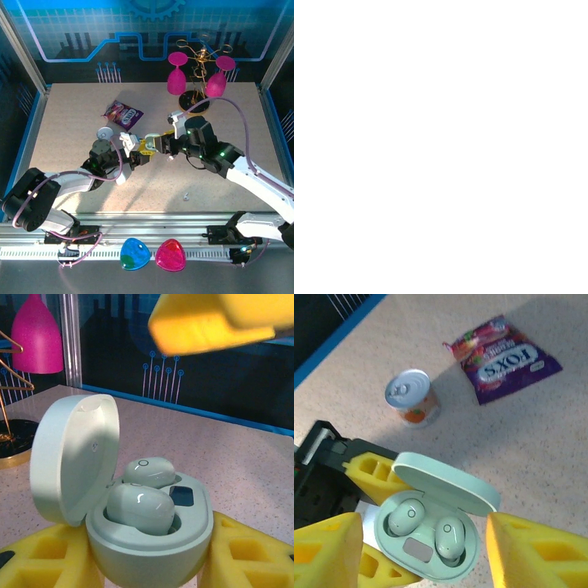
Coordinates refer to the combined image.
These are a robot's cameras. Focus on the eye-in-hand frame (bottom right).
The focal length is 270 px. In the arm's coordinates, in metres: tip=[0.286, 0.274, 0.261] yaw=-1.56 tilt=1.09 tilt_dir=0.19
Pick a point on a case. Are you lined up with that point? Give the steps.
Case: at (421, 552)
Going straight down, the gripper lands at: (455, 550)
Gap right in the picture ≈ -0.018 m
Gap up in the picture ≈ 0.000 m
Picture right, in the arm's axes = (cos(yaw), sin(yaw)) = (cos(-1.56), sin(-1.56)) = (0.011, -1.000)
Picture up, in the arm's axes = (-sin(yaw), cos(yaw)) = (1.000, 0.011)
Move = gap right × picture right + gap up × picture up = -0.018 × (0.011, -1.000) + 0.000 × (1.000, 0.011) = (0.000, 0.018) m
New position = tip + move = (0.286, 0.274) + (0.000, 0.018) = (0.286, 0.292) m
Length of the move = √(0.000² + 0.018²) = 0.018 m
Lined up (within 0.02 m)? 0.018 < 0.02, so yes
